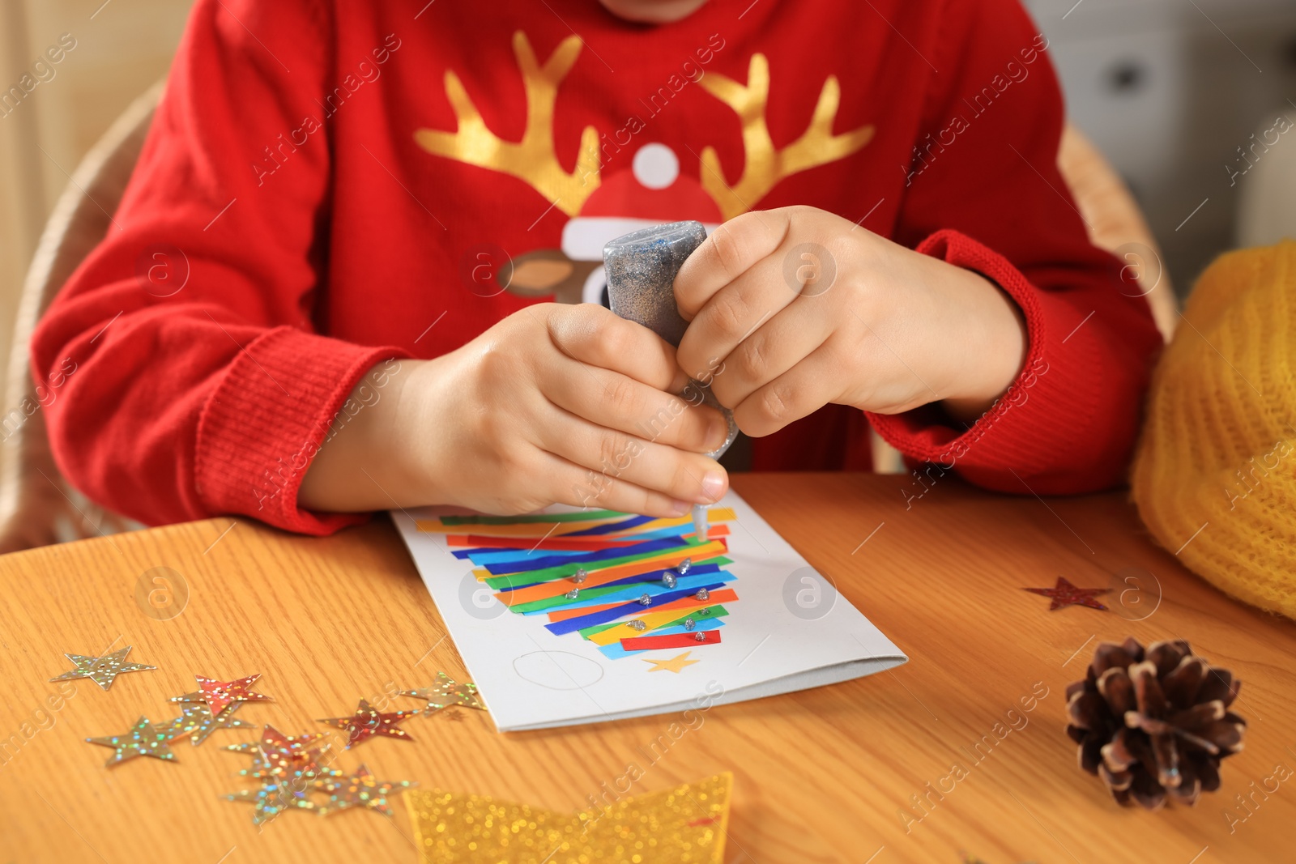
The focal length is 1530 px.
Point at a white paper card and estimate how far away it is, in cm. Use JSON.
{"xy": [613, 689], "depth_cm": 46.4}
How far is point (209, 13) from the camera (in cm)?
68.5
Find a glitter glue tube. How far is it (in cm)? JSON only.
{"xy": [658, 307], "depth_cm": 51.6}
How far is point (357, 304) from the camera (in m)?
0.736
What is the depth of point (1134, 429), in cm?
64.3
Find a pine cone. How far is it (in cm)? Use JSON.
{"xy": [1153, 721], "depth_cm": 42.2}
